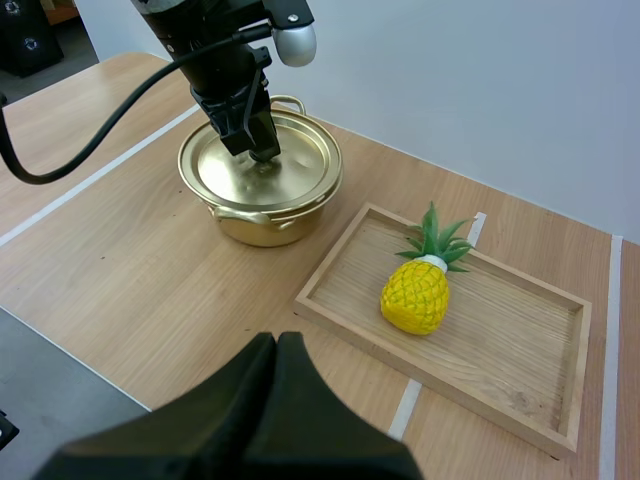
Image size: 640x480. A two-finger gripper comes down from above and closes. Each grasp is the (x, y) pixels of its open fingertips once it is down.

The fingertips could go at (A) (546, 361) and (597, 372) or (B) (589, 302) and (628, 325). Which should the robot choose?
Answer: A

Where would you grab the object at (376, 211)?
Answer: [[433, 396], [441, 366]]

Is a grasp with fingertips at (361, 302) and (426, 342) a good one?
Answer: No

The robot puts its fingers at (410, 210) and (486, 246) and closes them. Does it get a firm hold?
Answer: No

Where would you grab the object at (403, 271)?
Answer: [[386, 255], [452, 288]]

